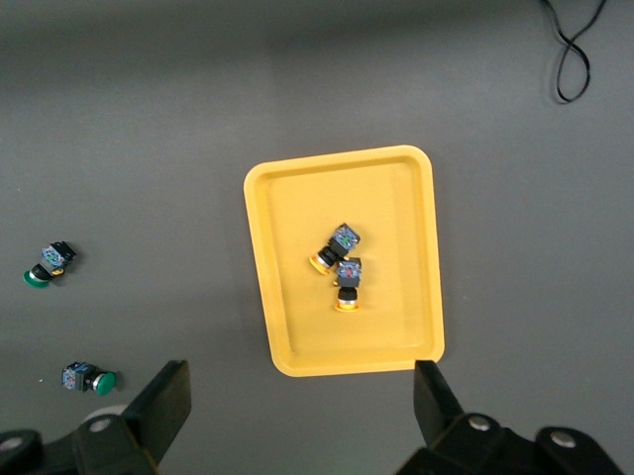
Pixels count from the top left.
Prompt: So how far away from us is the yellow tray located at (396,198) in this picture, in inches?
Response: 22.1

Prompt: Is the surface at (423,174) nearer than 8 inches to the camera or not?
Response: No

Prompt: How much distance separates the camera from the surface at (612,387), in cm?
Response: 58.7

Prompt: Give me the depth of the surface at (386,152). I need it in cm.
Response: 52.6

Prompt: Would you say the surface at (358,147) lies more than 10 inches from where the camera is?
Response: Yes

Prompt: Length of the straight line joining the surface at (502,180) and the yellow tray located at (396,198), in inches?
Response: 5.9

